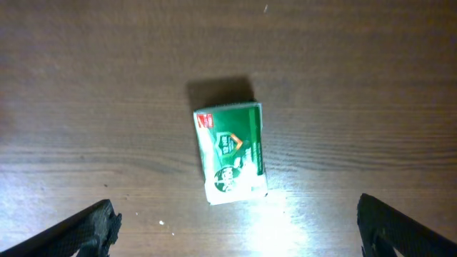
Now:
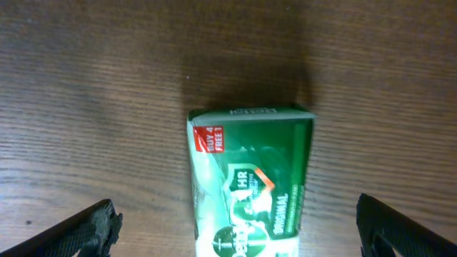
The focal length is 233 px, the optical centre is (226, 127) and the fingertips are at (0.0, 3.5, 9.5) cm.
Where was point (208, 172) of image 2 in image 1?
[206, 139]
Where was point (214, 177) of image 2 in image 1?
[210, 142]
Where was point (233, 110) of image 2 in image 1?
[218, 105]
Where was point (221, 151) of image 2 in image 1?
[212, 126]
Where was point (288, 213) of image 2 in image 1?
[253, 159]
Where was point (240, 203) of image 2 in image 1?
[225, 154]
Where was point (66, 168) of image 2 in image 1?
[126, 149]
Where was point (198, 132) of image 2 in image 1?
[199, 117]
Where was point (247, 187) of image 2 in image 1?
[227, 145]
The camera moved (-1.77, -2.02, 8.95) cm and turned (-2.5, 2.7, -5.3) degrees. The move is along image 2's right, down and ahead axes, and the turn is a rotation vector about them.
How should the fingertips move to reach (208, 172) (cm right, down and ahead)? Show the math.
Same point in image 1: (206, 139)
Lens distortion: small
Corrected for the turn = (206, 139) rotated by (2.5, -2.7, 5.3) degrees = (194, 126)
Shift in y = 126 − 172 = -46 px
Pixels from centre = 126 − 127 = -1 px
Depth = (focal length × move down − pixels from centre × move ahead) / shift = (233 × (-2.02) − (-1) × 8.95) / (-46) = (-470.66 − (-8.95)) / (-46) = -461.71 / (-46) = 10.0 cm
Right of the camera = (x − centre x) × depth / focal length = (208 − 226) × 10.0 / 233 = -0.8 cm
Down from the camera = (y − centre y) × depth / focal length = (172 − 127) × 10.0 / 233 = 1.9 cm
Offset = (right, down, depth) − fingertips = (-0.8, 1.9, 10.0) − (0.0, 3.5, 9.5) = (-0.8, -1.6, 0.5) cm
Between the fingers? maybe
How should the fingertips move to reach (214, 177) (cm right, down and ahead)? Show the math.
Same point in image 1: (210, 142)
Lens distortion: small
Corrected for the turn = (210, 142) rotated by (2.5, -2.7, 5.3) degrees = (198, 130)
Shift in y = 130 − 177 = -47 px
Pixels from centre = 130 − 127 = 3 px
Depth = (focal length × move down − pixels from centre × move ahead) / shift = (233 × (-2.02) − 3 × 8.95) / (-47) = (-470.66 − 26.85) / (-47) = -497.51 / (-47) = 10.6 cm
Right of the camera = (x − centre x) × depth / focal length = (214 − 226) × 10.6 / 233 = -0.5 cm
Down from the camera = (y − centre y) × depth / focal length = (177 − 127) × 10.6 / 233 = 2.3 cm
Offset = (right, down, depth) − fingertips = (-0.5, 2.3, 10.6) − (0.0, 3.5, 9.5) = (-0.5, -1.2, 1.1) cm
Between the fingers? no
